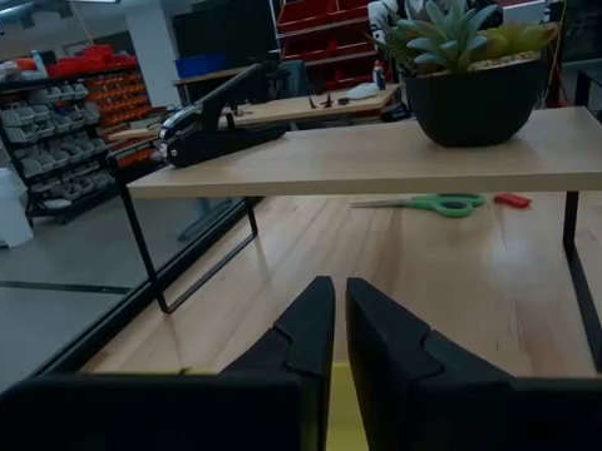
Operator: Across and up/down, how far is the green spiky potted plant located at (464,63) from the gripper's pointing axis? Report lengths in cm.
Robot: The sideways and vertical offset from the gripper's axis to the green spiky potted plant located at (464,63) is 10 cm to the right and 7 cm up.
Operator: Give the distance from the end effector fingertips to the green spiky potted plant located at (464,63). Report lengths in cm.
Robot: The distance separating the green spiky potted plant located at (464,63) from the fingertips is 23 cm.
